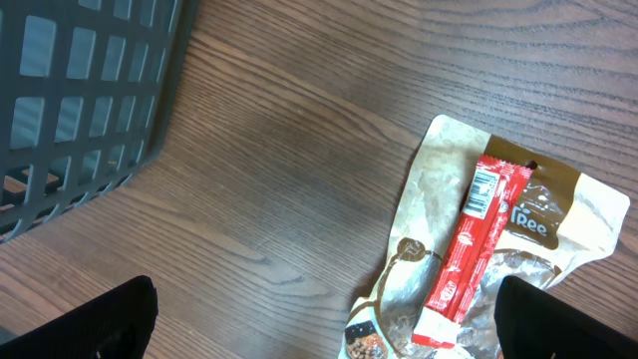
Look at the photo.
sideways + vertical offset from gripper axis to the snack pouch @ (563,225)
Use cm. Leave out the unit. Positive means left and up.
(-17.6, -5.9)
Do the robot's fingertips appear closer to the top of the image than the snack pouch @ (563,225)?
no
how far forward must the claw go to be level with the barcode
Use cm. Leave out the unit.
12.7
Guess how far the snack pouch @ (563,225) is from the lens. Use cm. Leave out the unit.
23.1
